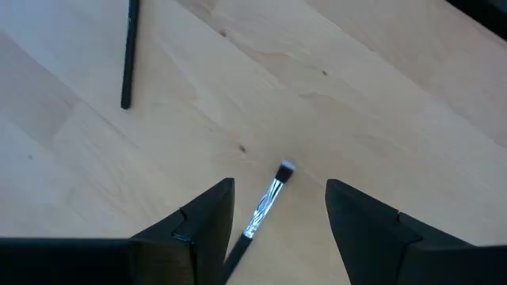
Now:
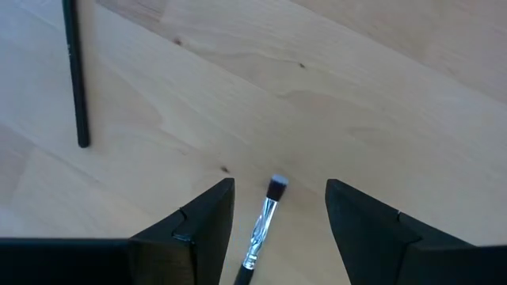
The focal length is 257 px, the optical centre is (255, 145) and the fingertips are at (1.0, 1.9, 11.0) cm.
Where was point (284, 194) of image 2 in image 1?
[291, 178]
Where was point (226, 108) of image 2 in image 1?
[254, 97]
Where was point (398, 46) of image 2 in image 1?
[407, 71]
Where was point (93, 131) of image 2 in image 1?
[135, 96]
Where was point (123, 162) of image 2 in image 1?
[157, 128]
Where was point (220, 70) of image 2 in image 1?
[255, 64]
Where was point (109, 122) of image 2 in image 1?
[151, 91]
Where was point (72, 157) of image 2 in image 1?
[112, 115]
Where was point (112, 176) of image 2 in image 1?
[145, 138]
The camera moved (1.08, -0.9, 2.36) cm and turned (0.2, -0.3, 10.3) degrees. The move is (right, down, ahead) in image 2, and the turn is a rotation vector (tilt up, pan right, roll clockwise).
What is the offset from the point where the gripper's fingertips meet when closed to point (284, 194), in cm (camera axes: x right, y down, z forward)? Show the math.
Match in image 1: (291, 178)
Lens distortion: small
With the camera's turn undone = (291, 178) rotated by (-0.2, 0.3, -10.3) degrees = (298, 172)
Parallax in y = 172 − 194 = -22 px
Pixels from centre = 172 − 145 = 27 px
Depth = (focal length × move down − pixels from centre × move ahead) ÷ parallax = (257 × (-0.9) − 27 × 2.36) ÷ (-22) = (-231.3 − 63.72) ÷ (-22) = -295.02 ÷ (-22) = 13.4 cm
Right of the camera = (x − centre x) × depth ÷ focal length = (284 − 255) × 13.4 ÷ 257 = 1.5 cm
Down from the camera = (y − centre y) × depth ÷ focal length = (194 − 145) × 13.4 ÷ 257 = 2.6 cm
From the fingertips = (right, down, depth) − fingertips = (1.5, 2.6, 13.4) − (1.0, 1.9, 11.0) = (0.5, 0.7, 2.4) cm
Would closing now pinch that exact spot? no
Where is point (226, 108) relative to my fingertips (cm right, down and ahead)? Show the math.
Match in image 1: (254, 97)
Lens distortion: small
With the camera's turn undone = (254, 97) rotated by (-0.2, 0.3, -10.3) degrees = (247, 99)
Parallax in x = 247 − 226 = 21 px
Pixels from centre = 247 − 255 = -8 px
Depth = (focal length × move right − pixels from centre × move ahead) ÷ parallax = (257 × 1.08 − (-8) × 2.36) ÷ 21 = (277.56 − (-18.88)) ÷ 21 = 296.44 ÷ 21 = 14.1 cm
Right of the camera = (x − centre x) × depth ÷ focal length = (226 − 255) × 14.1 ÷ 257 = -1.6 cm
Down from the camera = (y − centre y) × depth ÷ focal length = (108 − 145) × 14.1 ÷ 257 = -2.0 cm
From the fingertips = (right, down, depth) − fingertips = (-1.6, -2.0, 14.1) − (1.0, 1.9, 11.0) = (-2.6, -3.9, 3.1) cm
Would closing now pinch that exact spot? no
